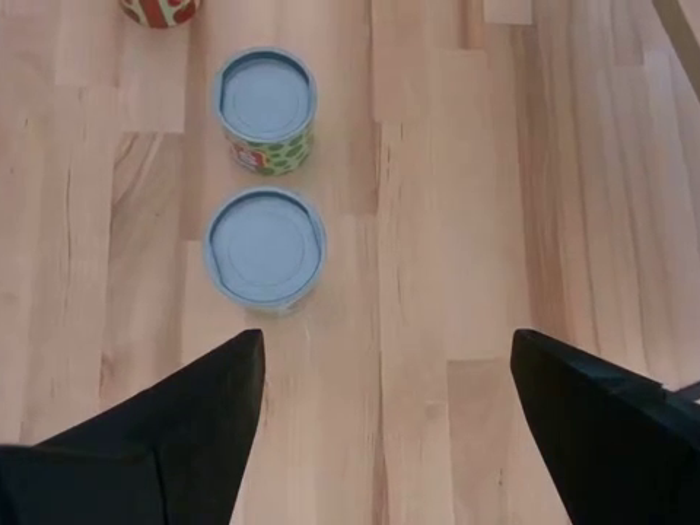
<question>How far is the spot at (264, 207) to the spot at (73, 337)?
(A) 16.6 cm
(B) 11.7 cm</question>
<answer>A</answer>
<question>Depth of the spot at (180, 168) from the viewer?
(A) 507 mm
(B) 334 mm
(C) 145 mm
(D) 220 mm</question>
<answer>B</answer>
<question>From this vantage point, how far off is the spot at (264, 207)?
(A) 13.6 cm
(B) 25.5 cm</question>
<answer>B</answer>
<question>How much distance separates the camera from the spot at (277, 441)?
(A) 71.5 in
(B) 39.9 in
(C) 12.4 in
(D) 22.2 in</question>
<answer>C</answer>
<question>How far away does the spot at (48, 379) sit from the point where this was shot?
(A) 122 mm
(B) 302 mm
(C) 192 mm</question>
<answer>B</answer>
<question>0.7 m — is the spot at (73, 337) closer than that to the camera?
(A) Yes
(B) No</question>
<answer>A</answer>
